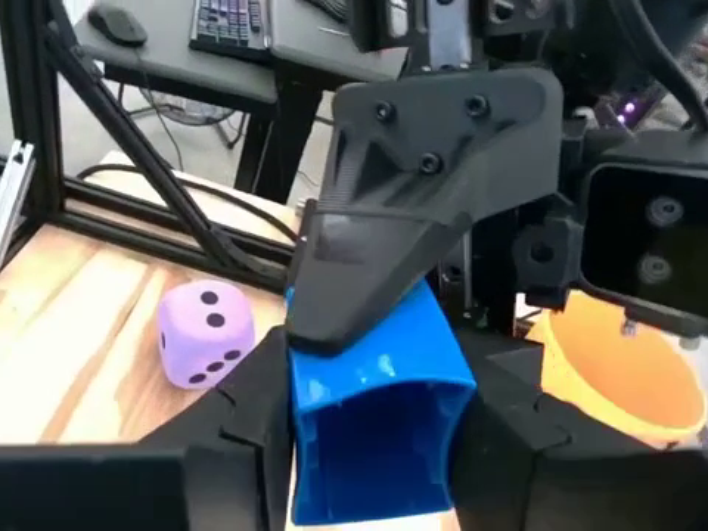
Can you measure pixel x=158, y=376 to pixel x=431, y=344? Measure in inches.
17.2 inches.
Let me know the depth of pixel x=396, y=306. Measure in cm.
10.0 centimeters.
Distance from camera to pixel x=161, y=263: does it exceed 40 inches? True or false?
False.
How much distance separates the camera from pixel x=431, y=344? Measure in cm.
8.9 centimeters.
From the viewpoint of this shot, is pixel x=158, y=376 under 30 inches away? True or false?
True.
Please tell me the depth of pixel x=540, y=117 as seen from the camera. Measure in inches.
4.5 inches.
